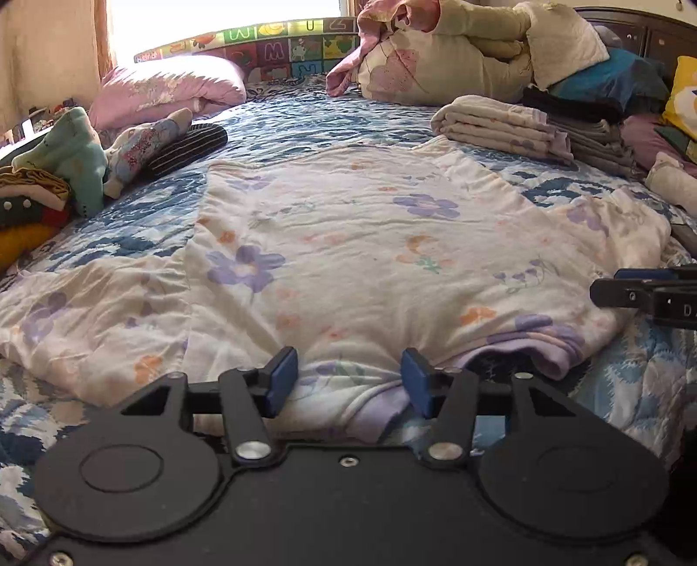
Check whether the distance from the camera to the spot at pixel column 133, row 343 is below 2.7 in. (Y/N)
N
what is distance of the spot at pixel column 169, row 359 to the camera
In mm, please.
137 mm
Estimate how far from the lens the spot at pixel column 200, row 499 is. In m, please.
0.043 m
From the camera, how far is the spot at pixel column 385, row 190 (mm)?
278 mm
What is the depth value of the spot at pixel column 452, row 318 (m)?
0.159 m
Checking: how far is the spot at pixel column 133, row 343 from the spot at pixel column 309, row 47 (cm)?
176.6 cm
